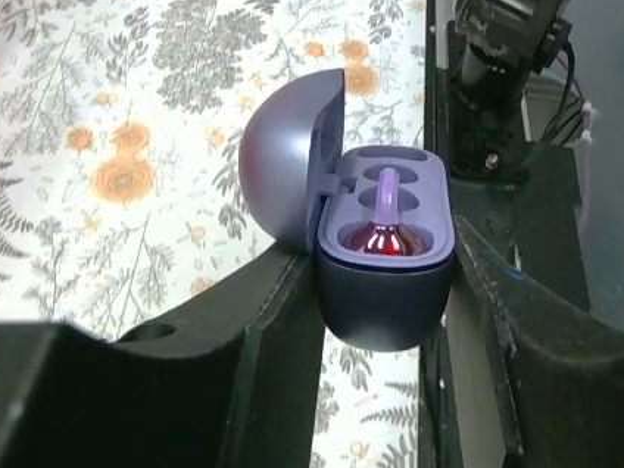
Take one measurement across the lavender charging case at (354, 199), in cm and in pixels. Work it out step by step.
True span ≈ 5.5 cm
Edge pixels: (278, 89), (438, 321)
Apparent span = √((438 − 278)² + (321 − 89)²) = 282 px
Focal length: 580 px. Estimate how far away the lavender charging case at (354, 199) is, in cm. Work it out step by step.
Distance = focal length × true span / apparent span = 580 × 5.5 / 282 = 11.3 cm
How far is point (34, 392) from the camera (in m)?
0.032
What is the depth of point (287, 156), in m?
0.104
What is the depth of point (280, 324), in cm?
8.4
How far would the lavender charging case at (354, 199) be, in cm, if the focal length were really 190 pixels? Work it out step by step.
Distance = focal length × true span / apparent span = 190 × 5.5 / 282 = 3.7 cm
